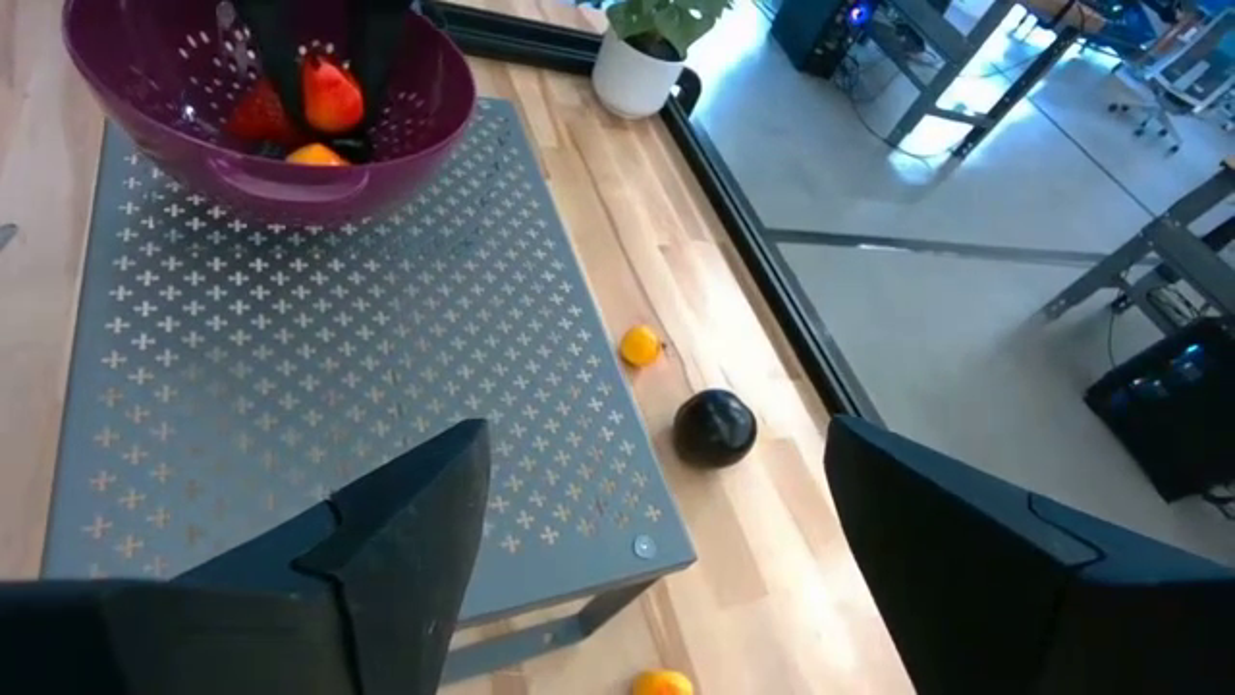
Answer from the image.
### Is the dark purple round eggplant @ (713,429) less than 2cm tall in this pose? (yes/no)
No

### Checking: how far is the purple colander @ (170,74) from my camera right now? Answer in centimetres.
Roughly 26.8cm from the viewpoint.

